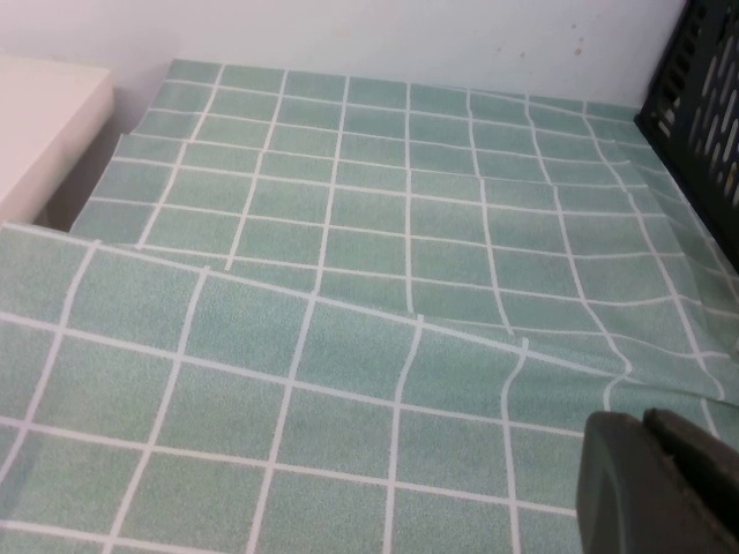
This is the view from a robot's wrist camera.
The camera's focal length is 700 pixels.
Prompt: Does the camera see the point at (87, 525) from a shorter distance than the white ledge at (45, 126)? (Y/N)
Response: Y.

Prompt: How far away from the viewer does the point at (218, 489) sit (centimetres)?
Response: About 26.4 cm.

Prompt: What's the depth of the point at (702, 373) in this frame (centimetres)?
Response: About 34.1 cm.

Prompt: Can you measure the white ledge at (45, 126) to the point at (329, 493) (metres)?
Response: About 0.327 m.

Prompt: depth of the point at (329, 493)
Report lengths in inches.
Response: About 10.6 in.

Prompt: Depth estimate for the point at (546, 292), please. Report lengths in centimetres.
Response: About 38.7 cm.

